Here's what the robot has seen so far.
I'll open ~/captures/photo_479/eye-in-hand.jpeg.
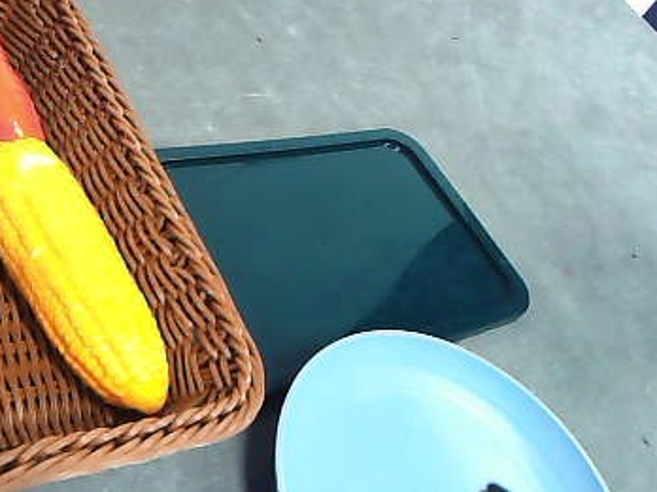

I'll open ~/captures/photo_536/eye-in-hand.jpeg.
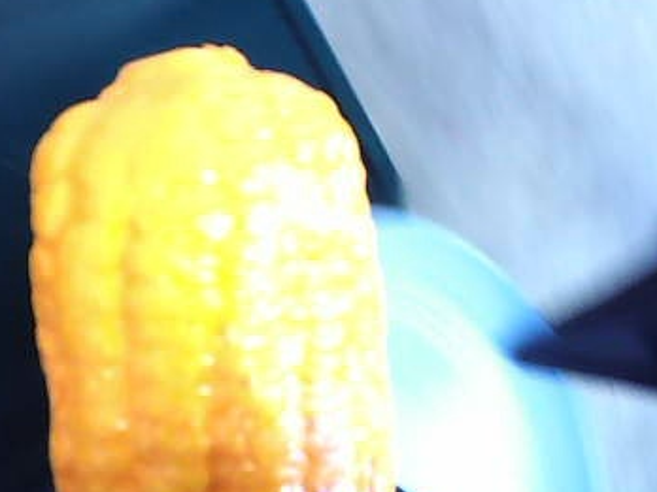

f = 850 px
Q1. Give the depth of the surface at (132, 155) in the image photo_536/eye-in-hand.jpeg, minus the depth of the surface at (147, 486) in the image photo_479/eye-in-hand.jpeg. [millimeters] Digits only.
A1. -266

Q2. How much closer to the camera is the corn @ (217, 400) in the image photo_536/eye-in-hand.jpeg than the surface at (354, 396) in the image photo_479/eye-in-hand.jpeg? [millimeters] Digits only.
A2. 354

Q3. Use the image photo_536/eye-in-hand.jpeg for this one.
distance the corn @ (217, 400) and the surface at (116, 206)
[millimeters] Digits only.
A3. 23

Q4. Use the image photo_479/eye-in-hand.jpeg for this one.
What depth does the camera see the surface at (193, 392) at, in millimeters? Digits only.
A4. 347

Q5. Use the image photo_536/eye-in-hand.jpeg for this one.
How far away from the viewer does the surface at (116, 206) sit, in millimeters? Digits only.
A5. 90

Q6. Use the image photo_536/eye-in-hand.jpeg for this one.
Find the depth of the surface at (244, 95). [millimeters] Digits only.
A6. 99

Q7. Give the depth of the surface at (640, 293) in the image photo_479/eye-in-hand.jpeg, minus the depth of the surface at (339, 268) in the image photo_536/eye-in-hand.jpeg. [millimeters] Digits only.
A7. 573

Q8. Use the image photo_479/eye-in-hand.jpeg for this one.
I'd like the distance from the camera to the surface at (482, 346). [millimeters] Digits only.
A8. 537

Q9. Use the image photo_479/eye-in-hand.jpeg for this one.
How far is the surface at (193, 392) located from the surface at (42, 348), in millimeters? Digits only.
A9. 72

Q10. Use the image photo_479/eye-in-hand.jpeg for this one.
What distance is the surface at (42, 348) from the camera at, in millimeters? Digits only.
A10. 361

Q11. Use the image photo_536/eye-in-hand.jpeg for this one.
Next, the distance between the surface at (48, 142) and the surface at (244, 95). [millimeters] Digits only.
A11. 24

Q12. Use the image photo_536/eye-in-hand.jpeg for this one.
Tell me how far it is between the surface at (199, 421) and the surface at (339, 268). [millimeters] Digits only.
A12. 24

